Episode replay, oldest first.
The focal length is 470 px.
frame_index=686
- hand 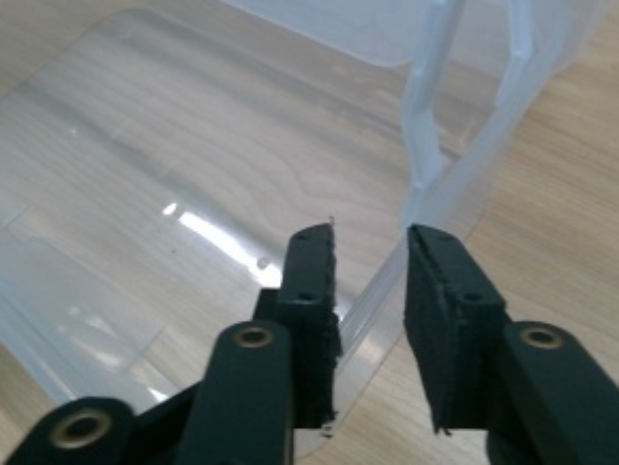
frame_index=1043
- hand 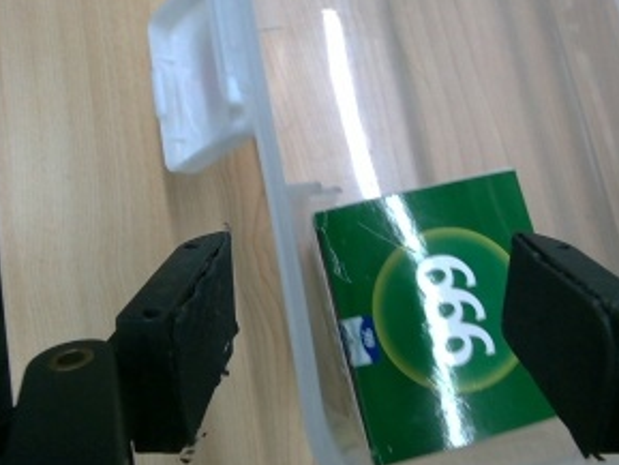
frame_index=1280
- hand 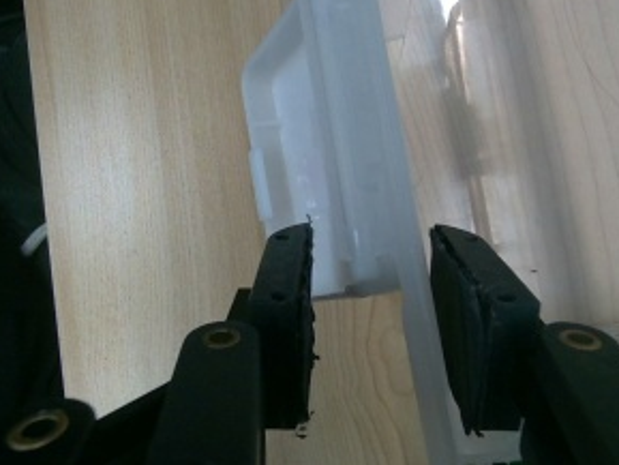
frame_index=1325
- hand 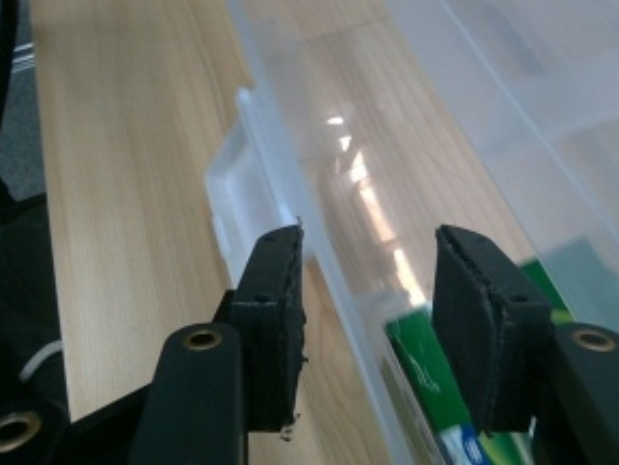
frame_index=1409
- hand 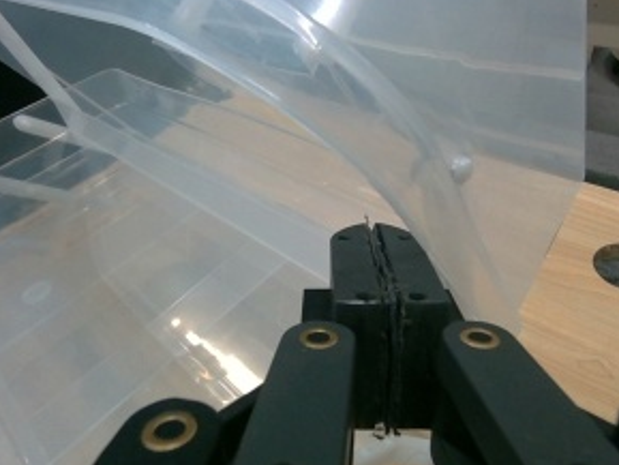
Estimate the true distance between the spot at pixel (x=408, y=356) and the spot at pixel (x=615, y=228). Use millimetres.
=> 370 millimeters
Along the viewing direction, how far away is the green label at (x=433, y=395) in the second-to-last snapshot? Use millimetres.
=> 139 millimeters
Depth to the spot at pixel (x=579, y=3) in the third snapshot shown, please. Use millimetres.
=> 172 millimeters
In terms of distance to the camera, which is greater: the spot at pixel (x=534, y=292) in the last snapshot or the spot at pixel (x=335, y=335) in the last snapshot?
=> the spot at pixel (x=534, y=292) in the last snapshot
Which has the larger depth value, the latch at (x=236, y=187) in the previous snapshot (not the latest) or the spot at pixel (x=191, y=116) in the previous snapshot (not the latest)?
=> the spot at pixel (x=191, y=116) in the previous snapshot (not the latest)
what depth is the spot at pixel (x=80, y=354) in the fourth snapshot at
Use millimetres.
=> 235 millimeters
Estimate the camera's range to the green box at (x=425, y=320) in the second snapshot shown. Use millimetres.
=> 152 millimeters
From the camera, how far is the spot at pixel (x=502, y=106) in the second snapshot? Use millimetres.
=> 253 millimeters
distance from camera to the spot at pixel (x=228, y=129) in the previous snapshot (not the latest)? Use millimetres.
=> 291 millimeters
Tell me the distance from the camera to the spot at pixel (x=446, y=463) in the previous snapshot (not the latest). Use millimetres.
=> 133 millimeters
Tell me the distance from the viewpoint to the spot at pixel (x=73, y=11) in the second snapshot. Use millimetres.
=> 253 millimeters
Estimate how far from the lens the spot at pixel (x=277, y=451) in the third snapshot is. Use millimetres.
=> 173 millimeters
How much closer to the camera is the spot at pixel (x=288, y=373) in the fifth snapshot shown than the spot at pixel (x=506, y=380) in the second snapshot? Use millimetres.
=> 83 millimeters
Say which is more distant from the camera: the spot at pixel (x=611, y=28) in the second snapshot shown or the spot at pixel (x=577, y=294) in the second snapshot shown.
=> the spot at pixel (x=611, y=28) in the second snapshot shown
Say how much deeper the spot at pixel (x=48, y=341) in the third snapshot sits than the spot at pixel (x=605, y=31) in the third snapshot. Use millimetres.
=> 80 millimeters
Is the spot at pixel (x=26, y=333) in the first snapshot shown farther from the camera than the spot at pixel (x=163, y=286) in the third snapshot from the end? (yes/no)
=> yes
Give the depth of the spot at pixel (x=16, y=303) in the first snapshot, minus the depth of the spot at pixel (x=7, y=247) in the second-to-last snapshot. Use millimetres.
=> -114 millimeters
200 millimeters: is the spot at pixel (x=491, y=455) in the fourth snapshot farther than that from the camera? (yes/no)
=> no
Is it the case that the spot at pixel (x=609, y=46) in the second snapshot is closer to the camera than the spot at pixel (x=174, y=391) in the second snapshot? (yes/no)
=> no
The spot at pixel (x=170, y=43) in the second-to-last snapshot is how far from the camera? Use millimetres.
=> 329 millimeters
